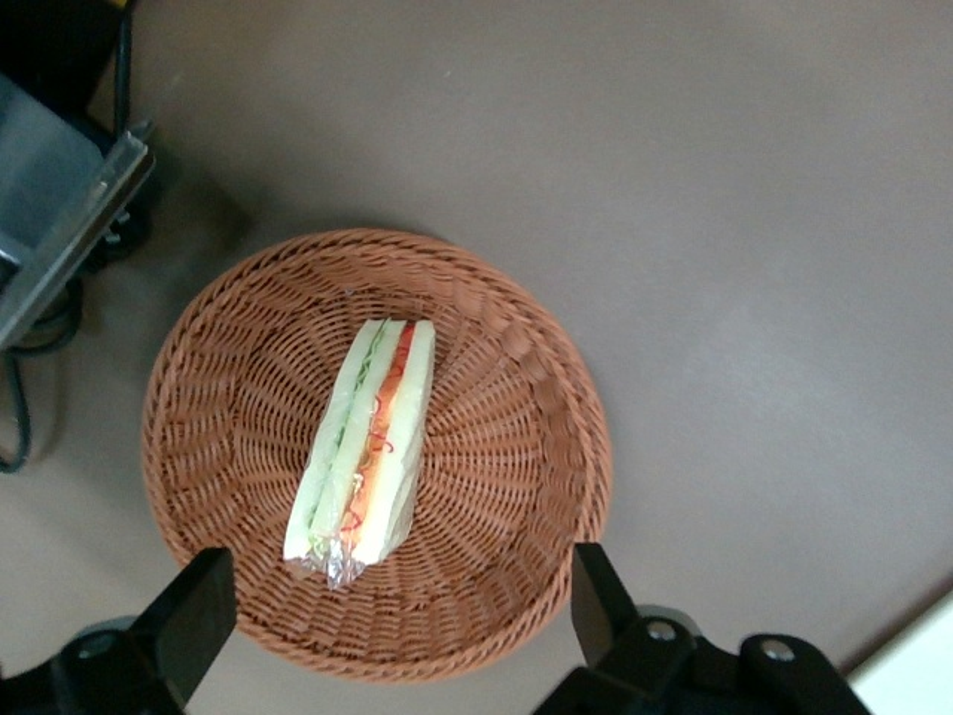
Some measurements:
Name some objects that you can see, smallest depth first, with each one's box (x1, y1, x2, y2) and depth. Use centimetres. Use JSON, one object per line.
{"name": "wrapped sandwich", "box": [283, 320, 435, 588], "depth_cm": 29.0}
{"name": "brown wicker basket", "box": [143, 229, 612, 682], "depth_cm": 38.8}

